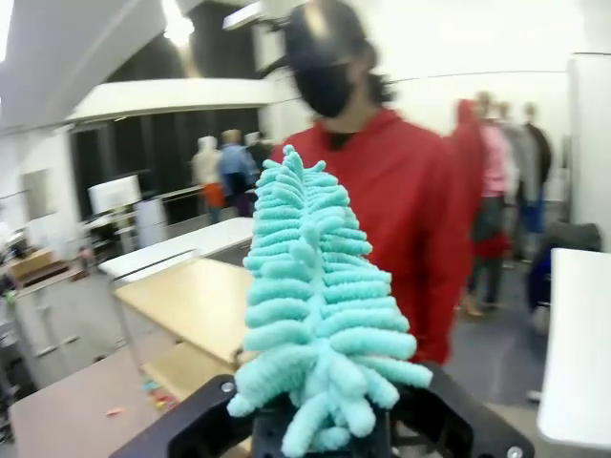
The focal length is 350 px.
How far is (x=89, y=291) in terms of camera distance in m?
3.780

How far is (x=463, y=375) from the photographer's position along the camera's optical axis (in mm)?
1791

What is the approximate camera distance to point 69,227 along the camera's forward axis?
4.808 meters

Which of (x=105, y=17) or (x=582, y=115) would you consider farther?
(x=582, y=115)

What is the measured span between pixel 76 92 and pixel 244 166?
2.171 m

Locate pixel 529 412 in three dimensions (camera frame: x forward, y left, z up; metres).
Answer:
(1.357, -1.168, -0.914)

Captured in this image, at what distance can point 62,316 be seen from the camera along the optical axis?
3114mm

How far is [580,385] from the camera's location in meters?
0.557

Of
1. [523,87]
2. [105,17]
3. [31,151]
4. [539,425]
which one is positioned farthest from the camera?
[31,151]

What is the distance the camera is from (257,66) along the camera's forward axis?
250.98 inches

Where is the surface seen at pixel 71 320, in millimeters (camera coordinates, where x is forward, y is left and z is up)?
(3031, 2540, -889)

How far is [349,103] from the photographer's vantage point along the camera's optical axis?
61.9 centimetres

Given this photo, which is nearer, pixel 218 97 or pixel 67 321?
pixel 67 321

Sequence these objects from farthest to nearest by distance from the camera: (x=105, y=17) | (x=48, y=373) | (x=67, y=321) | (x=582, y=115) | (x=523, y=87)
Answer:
(x=523, y=87) > (x=67, y=321) > (x=582, y=115) > (x=48, y=373) > (x=105, y=17)

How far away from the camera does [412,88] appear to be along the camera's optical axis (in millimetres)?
4640

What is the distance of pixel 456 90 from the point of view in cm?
429.4

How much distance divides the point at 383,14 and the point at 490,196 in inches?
154.05

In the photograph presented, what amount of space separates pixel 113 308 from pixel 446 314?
11.632 feet

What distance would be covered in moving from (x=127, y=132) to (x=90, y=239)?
2050 millimetres

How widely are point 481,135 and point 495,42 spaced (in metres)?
2.993

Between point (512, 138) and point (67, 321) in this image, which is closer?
point (512, 138)

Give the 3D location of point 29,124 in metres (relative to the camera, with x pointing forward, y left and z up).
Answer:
(3.492, 3.886, 1.593)

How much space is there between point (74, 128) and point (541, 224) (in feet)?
21.604
